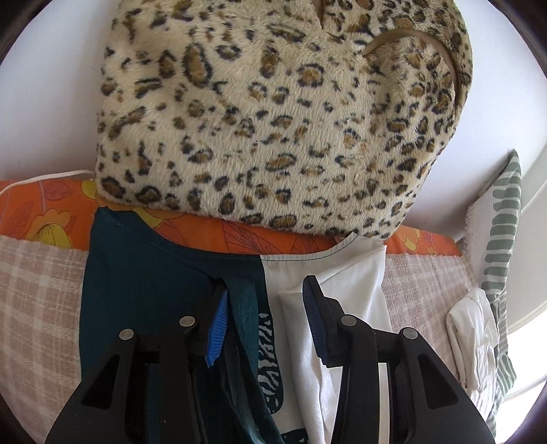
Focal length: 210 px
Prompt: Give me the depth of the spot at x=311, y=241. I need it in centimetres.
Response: about 22.6 centimetres

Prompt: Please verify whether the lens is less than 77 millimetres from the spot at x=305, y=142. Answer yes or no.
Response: no

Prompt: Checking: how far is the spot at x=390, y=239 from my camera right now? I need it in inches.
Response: about 11.6 inches

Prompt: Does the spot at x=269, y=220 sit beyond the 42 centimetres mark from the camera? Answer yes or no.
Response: no

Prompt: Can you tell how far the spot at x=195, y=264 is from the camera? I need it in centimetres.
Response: about 15.3 centimetres

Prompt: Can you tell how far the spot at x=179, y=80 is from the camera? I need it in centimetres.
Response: about 11.1 centimetres

